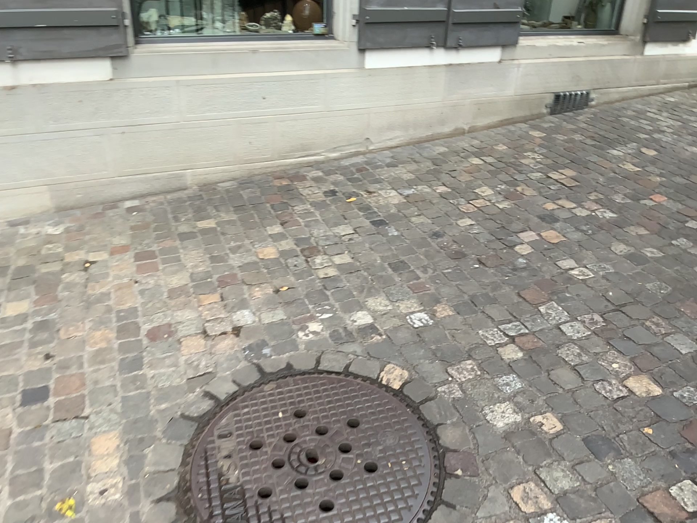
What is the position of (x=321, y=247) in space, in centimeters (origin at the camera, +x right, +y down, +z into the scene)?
(-10, -7, 278)

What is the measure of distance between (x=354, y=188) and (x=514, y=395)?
178 centimetres

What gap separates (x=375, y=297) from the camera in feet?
7.92

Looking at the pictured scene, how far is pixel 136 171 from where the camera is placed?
327 centimetres

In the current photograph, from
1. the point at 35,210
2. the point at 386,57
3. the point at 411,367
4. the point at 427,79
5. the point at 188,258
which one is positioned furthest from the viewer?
the point at 427,79

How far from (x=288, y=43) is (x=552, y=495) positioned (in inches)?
111

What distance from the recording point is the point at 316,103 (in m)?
3.57

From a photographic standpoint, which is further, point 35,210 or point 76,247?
point 35,210

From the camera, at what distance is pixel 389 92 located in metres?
3.77

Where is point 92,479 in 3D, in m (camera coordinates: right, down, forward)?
(-0.69, 0.60, 1.61)

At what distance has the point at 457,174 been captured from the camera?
3.52m

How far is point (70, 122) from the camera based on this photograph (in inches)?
118

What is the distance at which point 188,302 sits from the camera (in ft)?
7.82

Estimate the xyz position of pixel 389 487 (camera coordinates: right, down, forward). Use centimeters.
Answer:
(13, 62, 159)

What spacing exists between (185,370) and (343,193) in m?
1.60

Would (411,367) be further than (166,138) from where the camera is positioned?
No

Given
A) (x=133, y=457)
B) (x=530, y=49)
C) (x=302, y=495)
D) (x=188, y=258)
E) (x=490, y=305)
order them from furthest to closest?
(x=530, y=49), (x=188, y=258), (x=490, y=305), (x=133, y=457), (x=302, y=495)

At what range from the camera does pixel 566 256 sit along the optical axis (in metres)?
2.67

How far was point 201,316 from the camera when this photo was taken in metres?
2.30

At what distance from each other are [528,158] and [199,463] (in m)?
2.90

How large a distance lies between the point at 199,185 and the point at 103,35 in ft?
3.04

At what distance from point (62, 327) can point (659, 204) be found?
9.82ft

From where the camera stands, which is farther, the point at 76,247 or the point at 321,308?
the point at 76,247
